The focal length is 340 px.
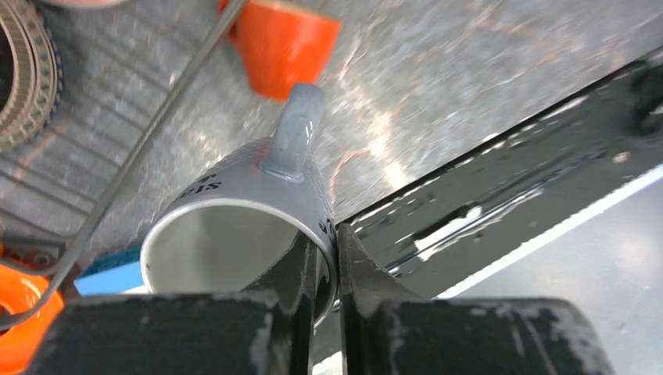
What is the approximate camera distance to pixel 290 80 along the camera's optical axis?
20.9 centimetres

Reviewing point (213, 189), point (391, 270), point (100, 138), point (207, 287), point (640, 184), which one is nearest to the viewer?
point (213, 189)

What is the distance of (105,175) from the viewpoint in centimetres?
24.4

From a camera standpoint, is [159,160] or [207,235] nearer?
[207,235]

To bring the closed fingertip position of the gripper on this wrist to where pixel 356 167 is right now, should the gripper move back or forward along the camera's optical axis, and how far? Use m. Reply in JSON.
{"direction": "forward", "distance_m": 0.135}

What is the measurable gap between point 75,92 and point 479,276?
37.4 cm

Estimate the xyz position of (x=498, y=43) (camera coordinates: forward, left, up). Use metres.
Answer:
(0.281, -0.136, 0.122)

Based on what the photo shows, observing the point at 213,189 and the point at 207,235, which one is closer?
the point at 213,189

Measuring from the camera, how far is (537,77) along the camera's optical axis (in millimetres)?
298

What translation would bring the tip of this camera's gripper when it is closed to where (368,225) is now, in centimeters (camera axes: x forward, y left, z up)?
(15.2, -3.0, -1.4)

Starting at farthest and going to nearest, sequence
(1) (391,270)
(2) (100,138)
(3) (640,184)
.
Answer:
(3) (640,184)
(1) (391,270)
(2) (100,138)

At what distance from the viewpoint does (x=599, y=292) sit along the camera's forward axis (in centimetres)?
38.7

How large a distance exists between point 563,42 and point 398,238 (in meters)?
0.226

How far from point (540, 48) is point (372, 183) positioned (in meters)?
0.188

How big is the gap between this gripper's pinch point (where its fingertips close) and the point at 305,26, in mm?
117

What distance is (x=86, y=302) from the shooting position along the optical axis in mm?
35

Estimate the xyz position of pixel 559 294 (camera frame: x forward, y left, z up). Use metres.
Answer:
(0.374, -0.249, -0.119)

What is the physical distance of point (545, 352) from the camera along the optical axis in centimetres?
3.1

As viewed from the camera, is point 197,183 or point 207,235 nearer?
point 197,183

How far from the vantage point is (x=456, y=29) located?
270 millimetres

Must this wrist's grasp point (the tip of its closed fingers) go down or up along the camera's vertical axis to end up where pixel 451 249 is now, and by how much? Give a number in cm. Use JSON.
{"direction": "down", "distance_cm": 4.0}

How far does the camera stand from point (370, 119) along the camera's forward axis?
0.275 metres

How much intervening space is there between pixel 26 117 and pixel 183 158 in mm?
90

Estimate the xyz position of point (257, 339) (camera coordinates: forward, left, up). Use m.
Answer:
(0.032, 0.007, -0.014)

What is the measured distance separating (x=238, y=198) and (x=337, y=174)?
182 mm

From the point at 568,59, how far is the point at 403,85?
15.9 cm

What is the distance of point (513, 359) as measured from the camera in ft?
0.100
